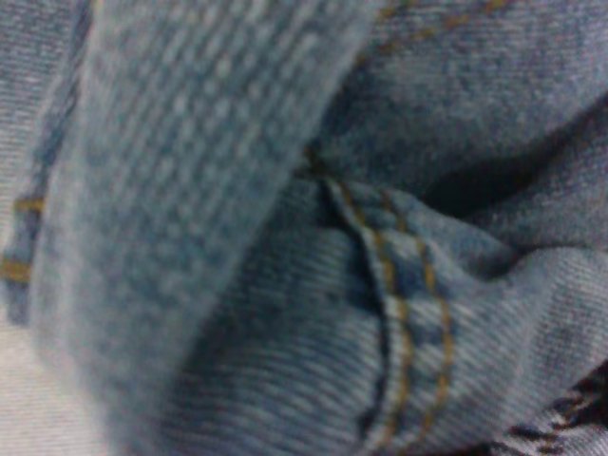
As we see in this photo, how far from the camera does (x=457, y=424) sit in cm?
7.9

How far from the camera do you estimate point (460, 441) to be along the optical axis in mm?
80

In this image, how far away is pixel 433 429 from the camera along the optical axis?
7.7 cm
